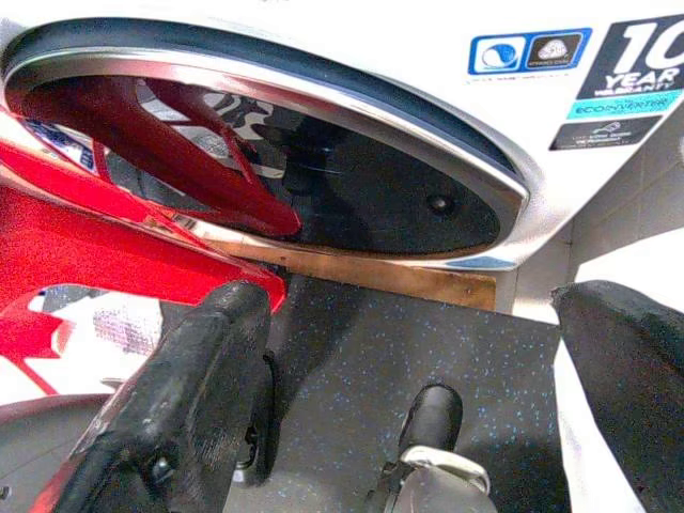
Work out how far the point at (341, 284) is from the camera's viewpoint. Report lengths in centimetres.
Answer:
66.5cm.
The speckled floor at pixel (406, 332) — depth? Report lengths in centimetres.
Answer:
62.8cm.
Can you tell if the red basket at pixel (97, 224) is closer to the camera than the point at (491, 423)? Write 1 for yes and 0 for no.
Answer:
1
How far is the point at (290, 390) from where the picture was taken? Report lengths in centimetres.
Answer:
65.1cm.
As seen in the photo, which lies farther from the camera: the point at (203, 402) or the point at (473, 274)?
Answer:
The point at (473, 274).
What's the camera's distance to the point at (515, 446)? Report lengths in centimetres.
Answer:
57.6cm.
Could you estimate how far the point at (323, 389) is from the camera? Report lengths in centimetres.
Answer:
63.9cm.
